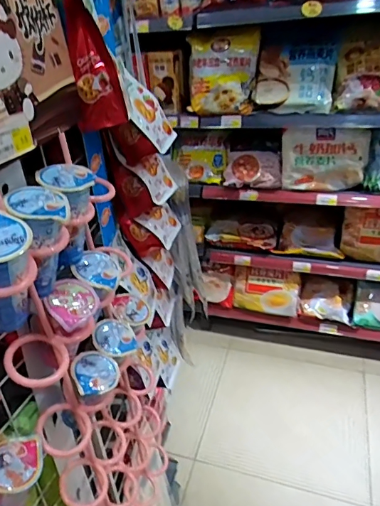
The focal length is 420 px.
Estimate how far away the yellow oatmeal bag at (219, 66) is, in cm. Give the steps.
Edge pixels: (223, 30), (223, 114)
True span ≈ 32.0 cm
Span in the image = 114 − 30 = 84 px
Depth = focal length × true span ÷ span in the image = 420 × 32.0 ÷ 84 = 160.0 cm
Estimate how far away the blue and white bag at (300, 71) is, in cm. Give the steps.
Edge pixels: (257, 75), (334, 75)
True span ≈ 28.3 cm
Span in the image = 334 − 257 = 77 px
Depth = focal length × true span ÷ span in the image = 420 × 28.3 ÷ 77 = 154.4 cm
